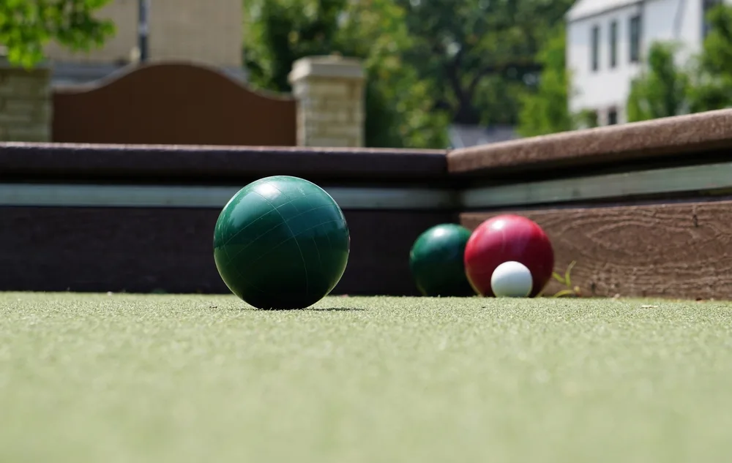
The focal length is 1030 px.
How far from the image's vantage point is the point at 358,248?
34.3ft

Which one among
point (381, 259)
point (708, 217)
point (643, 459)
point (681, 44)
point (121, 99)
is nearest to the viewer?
point (643, 459)

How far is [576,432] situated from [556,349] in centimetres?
161

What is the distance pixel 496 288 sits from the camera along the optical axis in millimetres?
8359

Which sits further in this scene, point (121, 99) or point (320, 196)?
point (121, 99)

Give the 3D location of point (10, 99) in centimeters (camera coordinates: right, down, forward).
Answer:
(-553, -205, 1603)

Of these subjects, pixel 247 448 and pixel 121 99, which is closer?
pixel 247 448

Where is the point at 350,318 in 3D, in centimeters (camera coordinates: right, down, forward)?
(-8, 48, 571)

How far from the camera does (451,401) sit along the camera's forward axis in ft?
9.71

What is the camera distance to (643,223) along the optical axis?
8.38 m

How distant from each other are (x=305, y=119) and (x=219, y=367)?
1332cm

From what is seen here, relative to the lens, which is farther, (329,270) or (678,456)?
(329,270)

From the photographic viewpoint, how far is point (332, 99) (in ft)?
55.5

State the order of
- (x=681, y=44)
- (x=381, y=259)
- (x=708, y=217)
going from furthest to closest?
(x=681, y=44) > (x=381, y=259) > (x=708, y=217)

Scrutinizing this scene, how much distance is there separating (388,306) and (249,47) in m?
23.1

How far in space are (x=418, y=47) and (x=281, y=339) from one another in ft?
227

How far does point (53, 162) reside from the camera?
10.2 m

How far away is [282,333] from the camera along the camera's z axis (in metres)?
4.63

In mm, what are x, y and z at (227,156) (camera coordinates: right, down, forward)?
(-1395, -751, 10367)

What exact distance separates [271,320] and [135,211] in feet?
17.0

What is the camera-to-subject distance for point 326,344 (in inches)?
167

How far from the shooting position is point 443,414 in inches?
110

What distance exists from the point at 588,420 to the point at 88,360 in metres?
1.88
